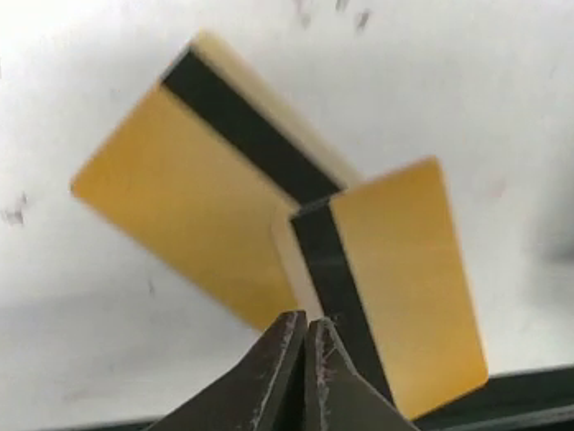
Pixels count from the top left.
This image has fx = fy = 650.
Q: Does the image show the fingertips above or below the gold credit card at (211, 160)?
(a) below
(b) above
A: (a)
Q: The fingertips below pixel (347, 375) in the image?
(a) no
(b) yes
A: (a)
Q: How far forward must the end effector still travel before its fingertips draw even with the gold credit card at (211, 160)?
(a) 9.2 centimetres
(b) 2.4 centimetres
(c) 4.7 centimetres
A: (c)
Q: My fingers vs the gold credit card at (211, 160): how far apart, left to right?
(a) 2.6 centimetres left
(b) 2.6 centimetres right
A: (a)
